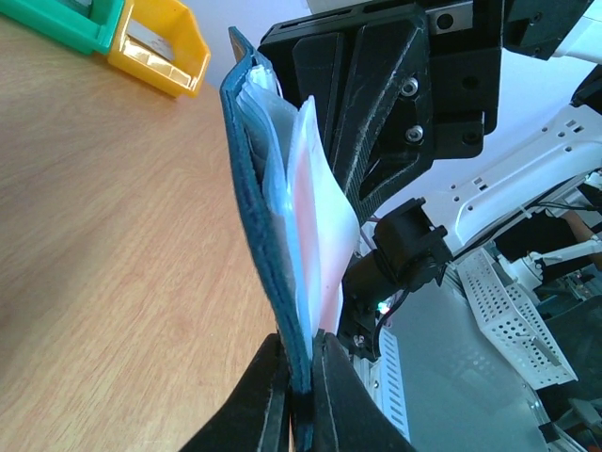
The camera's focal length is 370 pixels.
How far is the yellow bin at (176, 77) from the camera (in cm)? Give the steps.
Real span ~ 12.2 cm
Edges: (117, 30), (209, 59)
Span in pixels = sqrt((209 - 117)**2 + (59 - 30)**2) = 96 px
Distance from the camera = focal length * real span / span in pixels = 370 * 12.2 / 96 = 47.0 cm
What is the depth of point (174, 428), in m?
0.239
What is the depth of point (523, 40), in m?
0.208
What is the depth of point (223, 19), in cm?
62.1
